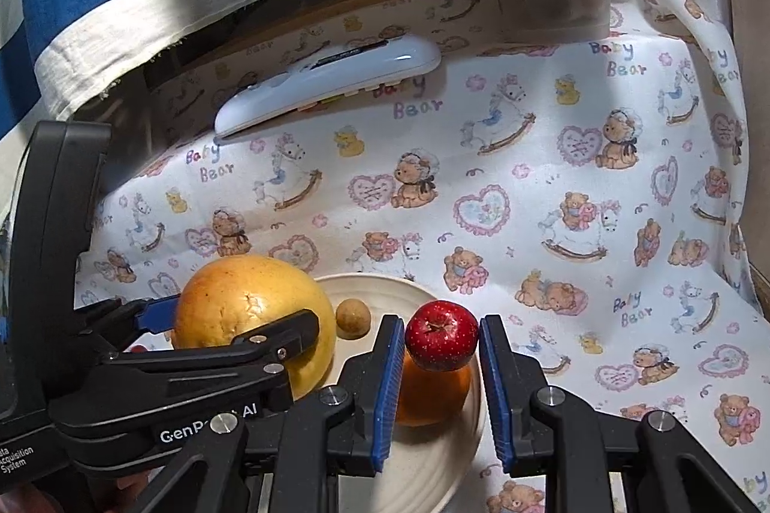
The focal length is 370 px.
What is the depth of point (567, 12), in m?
0.19
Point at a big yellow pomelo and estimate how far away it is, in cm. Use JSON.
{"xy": [232, 295], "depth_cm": 15.7}
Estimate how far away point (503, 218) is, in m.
0.23
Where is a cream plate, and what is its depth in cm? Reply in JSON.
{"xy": [386, 509], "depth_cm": 13.1}
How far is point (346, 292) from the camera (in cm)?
24.1
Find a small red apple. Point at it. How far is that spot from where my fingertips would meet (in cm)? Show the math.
Where the fingertips would meet: at (444, 332), depth ~ 12.9 cm
Small red apple: at (442, 330), depth ~ 11.9 cm
Ahead = object depth - fingertip depth = 11.9 - 12.9 = -1.0 cm
Right of the fingertips ~ -0.1 cm
Down from the fingertips ~ -0.3 cm
Distance = sqrt(ahead**2 + right**2 + down**2) = sqrt((-1.0)**2 + (-0.1)**2 + (-0.3)**2) = 1.0 cm
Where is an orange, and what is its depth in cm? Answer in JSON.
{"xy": [432, 395], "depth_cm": 14.8}
